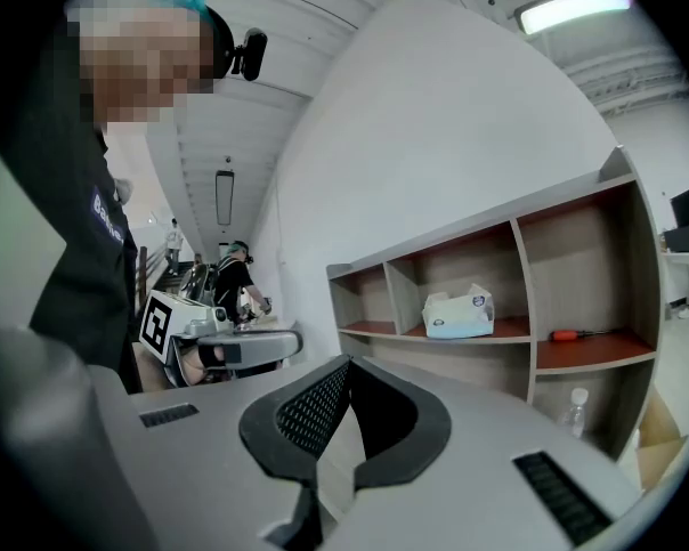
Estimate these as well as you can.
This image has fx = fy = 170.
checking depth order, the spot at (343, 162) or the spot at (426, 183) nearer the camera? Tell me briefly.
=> The spot at (426, 183), by the look of it.
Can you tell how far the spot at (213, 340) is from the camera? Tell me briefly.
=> Around 0.141 meters.
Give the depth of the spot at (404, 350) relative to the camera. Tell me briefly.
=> 0.574 meters.
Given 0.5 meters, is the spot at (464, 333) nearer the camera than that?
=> Yep
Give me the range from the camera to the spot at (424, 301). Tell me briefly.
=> About 0.500 meters.
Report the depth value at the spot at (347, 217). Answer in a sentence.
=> That's 0.765 meters.
